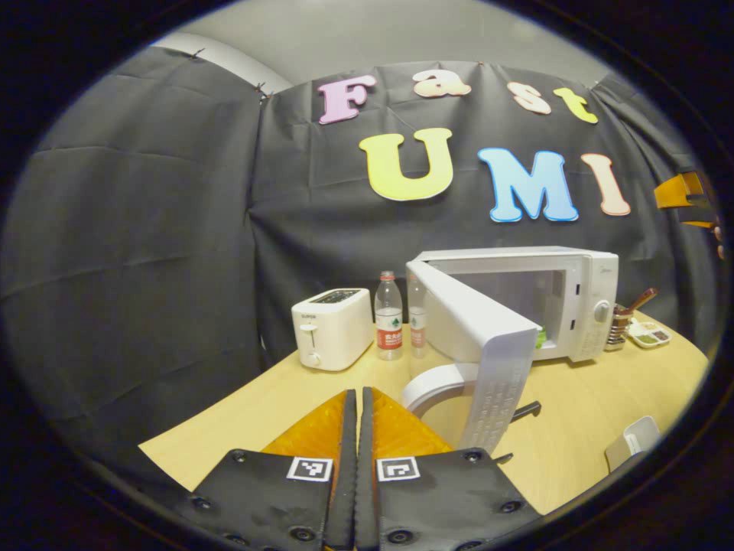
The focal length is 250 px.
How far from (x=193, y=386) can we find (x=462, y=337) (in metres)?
0.866

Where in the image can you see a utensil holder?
(615,328)

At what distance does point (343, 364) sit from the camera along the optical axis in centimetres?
54.4

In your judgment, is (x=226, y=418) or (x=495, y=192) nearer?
(x=226, y=418)

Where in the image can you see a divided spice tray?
(648, 335)

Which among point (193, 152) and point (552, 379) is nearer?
point (552, 379)

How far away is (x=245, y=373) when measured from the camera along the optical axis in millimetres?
813

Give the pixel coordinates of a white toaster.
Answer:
(330, 328)

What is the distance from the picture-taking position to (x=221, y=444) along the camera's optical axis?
25.7 centimetres

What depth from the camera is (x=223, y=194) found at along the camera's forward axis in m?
0.802

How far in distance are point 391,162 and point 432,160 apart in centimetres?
15.4

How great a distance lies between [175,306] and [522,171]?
130.3cm

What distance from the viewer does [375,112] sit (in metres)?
0.838

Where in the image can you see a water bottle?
(388, 325)

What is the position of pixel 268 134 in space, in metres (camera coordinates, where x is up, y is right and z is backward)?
(0.793, -0.479, -0.947)

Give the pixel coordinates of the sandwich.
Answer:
(540, 337)

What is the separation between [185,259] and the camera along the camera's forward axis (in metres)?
0.642

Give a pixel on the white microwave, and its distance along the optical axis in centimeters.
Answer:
[563, 287], 37.6 centimeters

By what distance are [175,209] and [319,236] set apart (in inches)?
21.67

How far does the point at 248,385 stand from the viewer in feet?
1.554

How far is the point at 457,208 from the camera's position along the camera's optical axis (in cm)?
77.2

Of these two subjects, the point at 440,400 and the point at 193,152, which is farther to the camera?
the point at 193,152

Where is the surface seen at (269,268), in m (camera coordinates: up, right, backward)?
(0.035, -0.404, -0.956)
